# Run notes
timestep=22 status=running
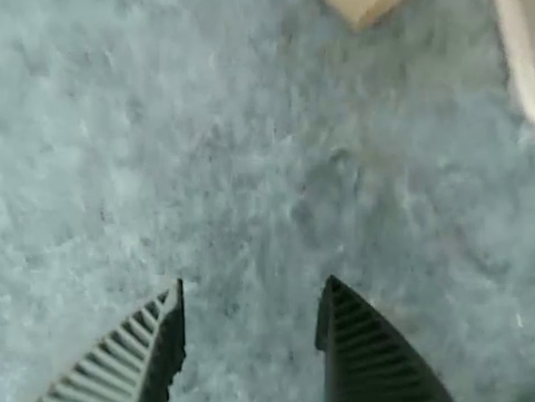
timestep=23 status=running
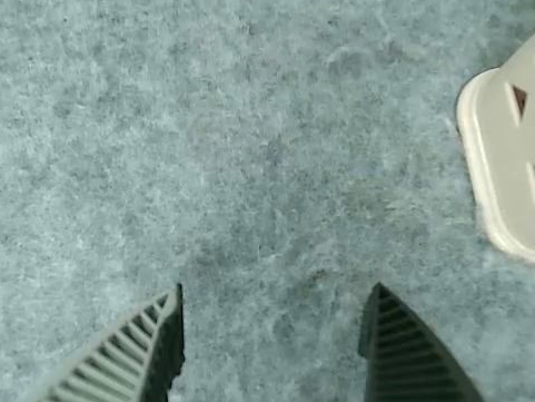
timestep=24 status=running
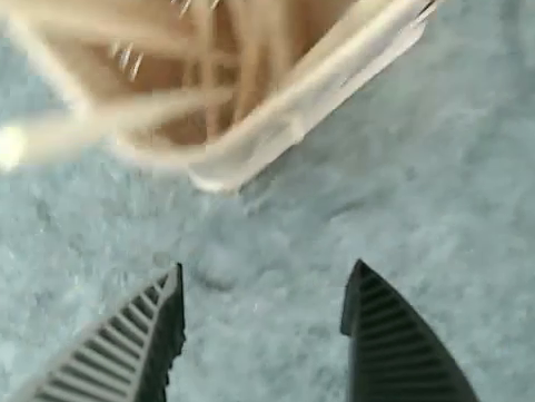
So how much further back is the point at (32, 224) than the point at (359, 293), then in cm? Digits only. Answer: 13
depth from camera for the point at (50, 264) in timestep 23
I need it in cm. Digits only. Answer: 16
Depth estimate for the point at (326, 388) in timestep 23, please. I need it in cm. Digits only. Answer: 16
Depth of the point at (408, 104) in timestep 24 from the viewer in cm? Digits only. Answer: 24
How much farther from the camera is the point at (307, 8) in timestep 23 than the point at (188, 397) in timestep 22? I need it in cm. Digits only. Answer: 3
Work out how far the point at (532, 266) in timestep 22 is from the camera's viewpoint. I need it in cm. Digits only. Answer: 15
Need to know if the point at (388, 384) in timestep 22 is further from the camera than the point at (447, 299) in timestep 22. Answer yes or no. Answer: No.
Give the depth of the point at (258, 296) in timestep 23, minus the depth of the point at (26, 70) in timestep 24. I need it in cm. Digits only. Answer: -9
